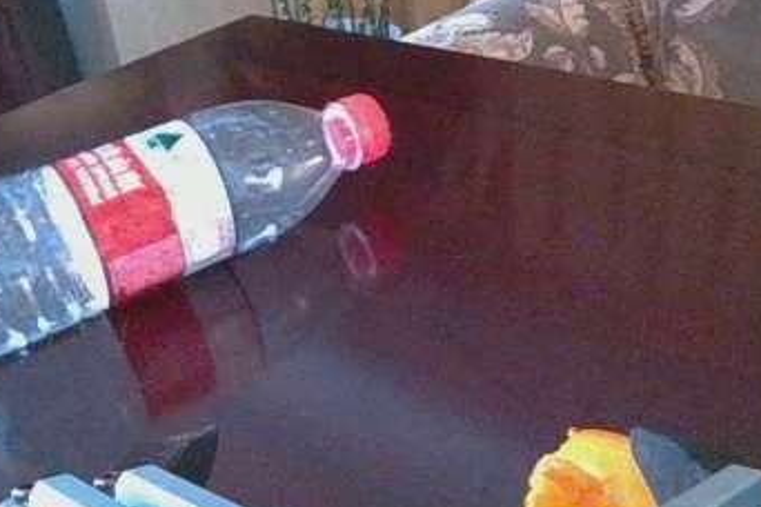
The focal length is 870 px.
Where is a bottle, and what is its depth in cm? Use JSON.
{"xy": [16, 259], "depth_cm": 31.4}
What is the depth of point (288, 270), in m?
0.37
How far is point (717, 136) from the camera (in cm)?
42.9
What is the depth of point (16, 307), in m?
0.32
